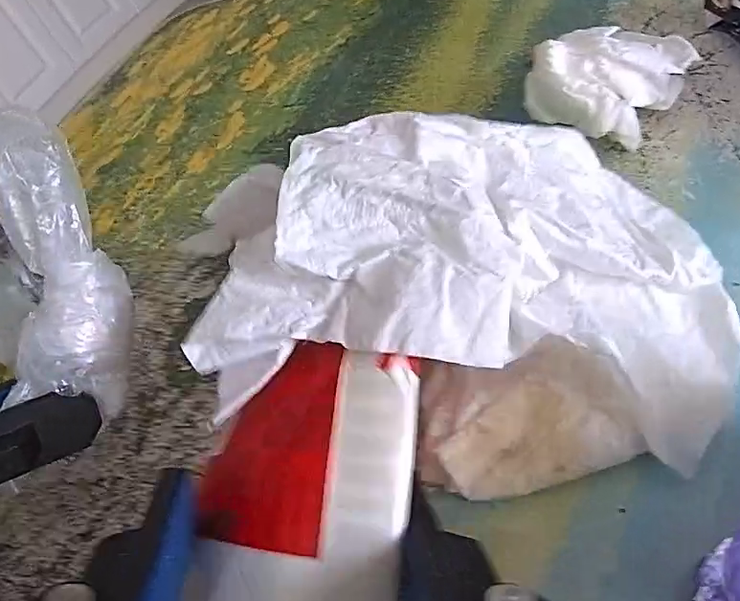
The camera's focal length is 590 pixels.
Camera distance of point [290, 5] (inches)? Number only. 13.5
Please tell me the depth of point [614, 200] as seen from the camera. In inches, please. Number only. 5.5
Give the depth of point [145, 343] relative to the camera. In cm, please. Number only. 19.3
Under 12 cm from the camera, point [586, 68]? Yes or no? no
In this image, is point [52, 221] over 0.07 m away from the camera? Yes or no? yes
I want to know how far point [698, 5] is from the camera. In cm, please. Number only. 20.7
